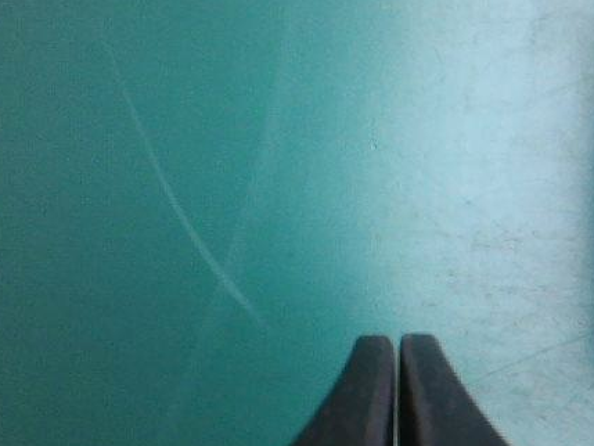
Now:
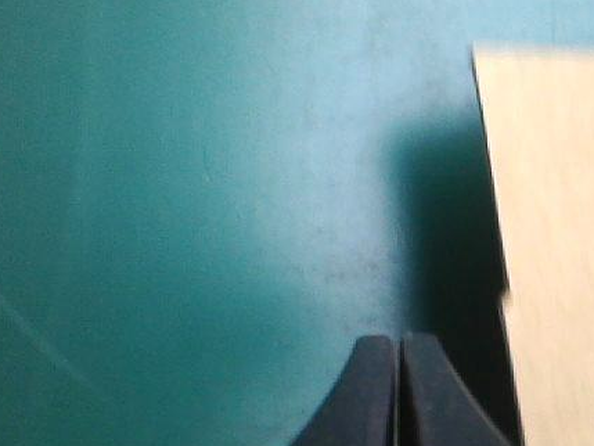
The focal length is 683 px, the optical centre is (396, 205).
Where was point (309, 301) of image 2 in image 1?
[453, 269]
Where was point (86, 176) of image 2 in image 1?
[268, 136]
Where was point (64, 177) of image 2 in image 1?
[250, 136]
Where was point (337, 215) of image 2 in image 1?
[486, 191]
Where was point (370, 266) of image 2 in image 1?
[514, 243]
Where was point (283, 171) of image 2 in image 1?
[439, 145]
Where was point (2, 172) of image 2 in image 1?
[200, 127]
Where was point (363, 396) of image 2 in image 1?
on the gripper
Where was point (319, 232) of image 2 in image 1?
[467, 205]
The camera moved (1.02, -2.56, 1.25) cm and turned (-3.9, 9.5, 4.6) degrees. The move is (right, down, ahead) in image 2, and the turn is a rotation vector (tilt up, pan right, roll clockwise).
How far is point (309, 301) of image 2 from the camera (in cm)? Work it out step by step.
In image 1: (453, 269)
Lens distortion: small
Without the rotation = (453, 269) rotated by (3.9, -9.5, -4.6) degrees = (343, 222)
Shift in y = 222 - 301 = -79 px
Pixels from centre = 222 - 205 = 17 px
Depth = (focal length * move down - pixels from centre * move ahead) / shift = (683 * (-2.56) - 17 * 1.25) / (-79) = (-1748.48 - 21.25) / (-79) = -1769.73 / (-79) = 22.4 cm
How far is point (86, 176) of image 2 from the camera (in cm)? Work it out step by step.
In image 1: (268, 136)
Lens distortion: small
Without the rotation = (268, 136) rotated by (3.9, -9.5, -4.6) degrees = (137, 100)
Shift in y = 100 - 176 = -76 px
Pixels from centre = 100 - 205 = -105 px
Depth = (focal length * move down - pixels from centre * move ahead) / shift = (683 * (-2.56) - (-105) * 1.25) / (-76) = (-1748.48 - (-131.25)) / (-76) = -1617.23 / (-76) = 21.3 cm
